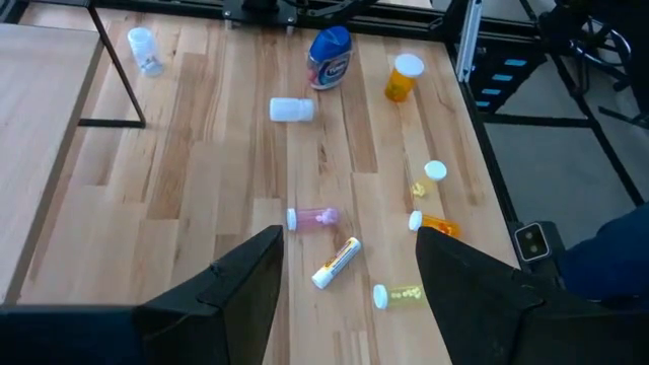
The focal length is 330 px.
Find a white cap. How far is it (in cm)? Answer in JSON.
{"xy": [409, 64], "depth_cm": 50.2}
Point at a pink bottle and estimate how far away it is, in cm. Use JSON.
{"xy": [320, 217], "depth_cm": 42.4}
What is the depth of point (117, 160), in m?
0.421
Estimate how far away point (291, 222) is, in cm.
40.8
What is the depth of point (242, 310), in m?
0.067
